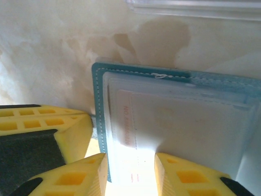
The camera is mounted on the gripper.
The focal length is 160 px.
For the TCP to aim directly at the credit cards at (175, 123), the required in-plane correction is 2.3 cm right and 2.5 cm up.
